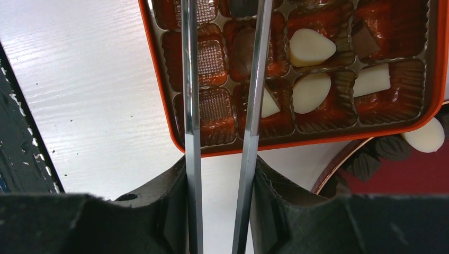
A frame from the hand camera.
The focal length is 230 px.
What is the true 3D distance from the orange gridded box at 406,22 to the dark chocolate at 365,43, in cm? 2.6 cm
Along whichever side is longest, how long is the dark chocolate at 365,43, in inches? 0.9 in
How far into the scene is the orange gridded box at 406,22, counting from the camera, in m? 0.149 m
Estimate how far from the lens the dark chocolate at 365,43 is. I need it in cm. 15.7 cm
